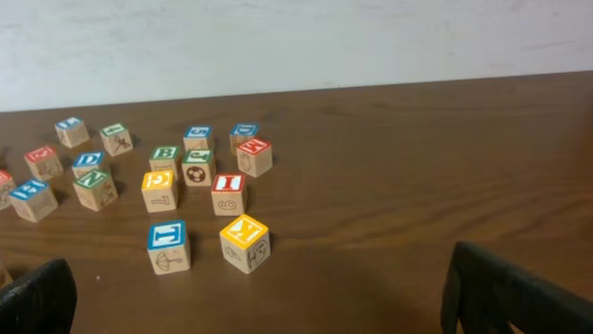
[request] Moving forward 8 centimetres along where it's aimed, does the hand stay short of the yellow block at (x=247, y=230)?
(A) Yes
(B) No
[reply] A
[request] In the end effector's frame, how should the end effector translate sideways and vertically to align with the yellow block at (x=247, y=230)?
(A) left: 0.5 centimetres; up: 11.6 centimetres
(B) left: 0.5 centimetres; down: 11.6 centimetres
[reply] B
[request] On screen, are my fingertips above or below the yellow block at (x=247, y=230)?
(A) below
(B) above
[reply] A
